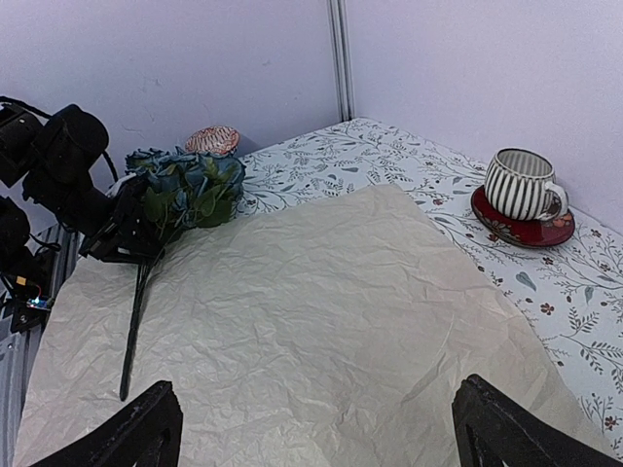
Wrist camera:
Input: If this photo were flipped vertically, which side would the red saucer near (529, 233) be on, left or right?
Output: right
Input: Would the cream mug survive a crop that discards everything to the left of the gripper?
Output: yes
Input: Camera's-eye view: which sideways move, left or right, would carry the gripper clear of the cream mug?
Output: left
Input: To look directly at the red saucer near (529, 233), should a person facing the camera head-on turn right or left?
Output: left
